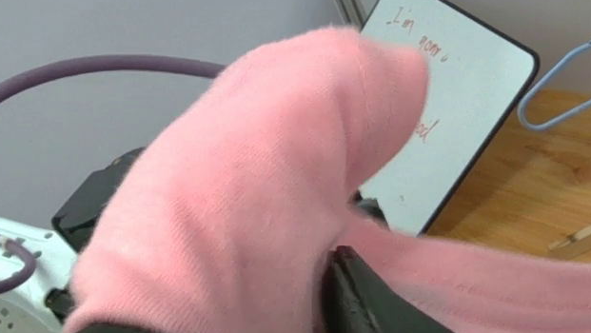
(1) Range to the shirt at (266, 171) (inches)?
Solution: Roughly 4.7 inches from the viewpoint.
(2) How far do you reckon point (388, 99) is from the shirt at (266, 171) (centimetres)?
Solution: Roughly 4.1 centimetres in a straight line.
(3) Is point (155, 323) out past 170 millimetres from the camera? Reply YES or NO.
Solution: NO.
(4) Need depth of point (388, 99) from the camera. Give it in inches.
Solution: About 5.7 inches from the camera.
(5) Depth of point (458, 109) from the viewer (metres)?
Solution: 0.799 metres from the camera.
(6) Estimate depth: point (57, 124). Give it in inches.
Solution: Roughly 34.8 inches.
